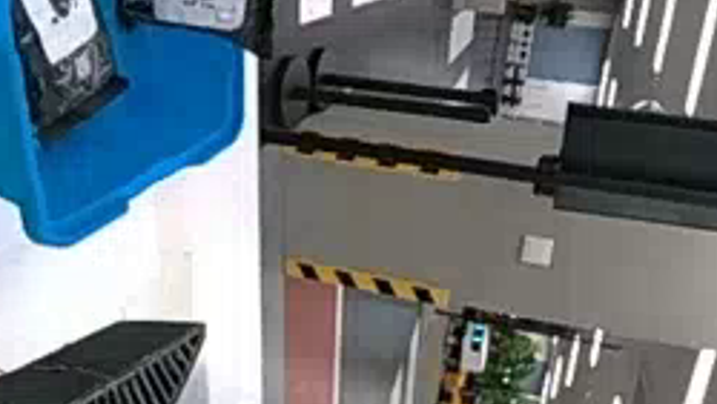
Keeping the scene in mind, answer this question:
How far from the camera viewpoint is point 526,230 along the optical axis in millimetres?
2646

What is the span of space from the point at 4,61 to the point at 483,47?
9638mm

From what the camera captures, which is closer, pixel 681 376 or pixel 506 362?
pixel 681 376

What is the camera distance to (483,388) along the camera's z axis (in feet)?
31.973

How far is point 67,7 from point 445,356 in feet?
31.616

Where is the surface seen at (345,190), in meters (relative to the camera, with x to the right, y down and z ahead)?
(-0.050, -0.056, 2.843)

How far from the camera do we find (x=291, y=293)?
3.272m

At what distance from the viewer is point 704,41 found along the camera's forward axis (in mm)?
5621

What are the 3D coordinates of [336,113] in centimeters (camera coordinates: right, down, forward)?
(-10.1, -45.5, 316.6)

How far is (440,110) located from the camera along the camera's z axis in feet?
8.529

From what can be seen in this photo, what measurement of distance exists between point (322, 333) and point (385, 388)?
2484 mm

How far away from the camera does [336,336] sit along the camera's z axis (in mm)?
4201

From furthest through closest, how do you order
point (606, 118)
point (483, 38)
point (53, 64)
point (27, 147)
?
point (483, 38) → point (606, 118) → point (53, 64) → point (27, 147)

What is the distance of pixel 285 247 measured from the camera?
3.062m

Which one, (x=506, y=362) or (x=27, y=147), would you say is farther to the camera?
(x=506, y=362)

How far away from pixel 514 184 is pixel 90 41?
2.314 meters

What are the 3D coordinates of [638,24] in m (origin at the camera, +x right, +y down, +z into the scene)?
(4.192, -2.665, 8.728)

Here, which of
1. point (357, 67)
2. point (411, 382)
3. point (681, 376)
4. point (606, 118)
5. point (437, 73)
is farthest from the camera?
point (411, 382)

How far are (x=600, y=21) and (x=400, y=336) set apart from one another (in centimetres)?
701.7

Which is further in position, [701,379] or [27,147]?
[701,379]

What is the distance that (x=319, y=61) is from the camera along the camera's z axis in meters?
3.063

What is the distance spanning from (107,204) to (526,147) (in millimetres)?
2560

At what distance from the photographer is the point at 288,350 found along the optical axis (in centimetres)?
336.8
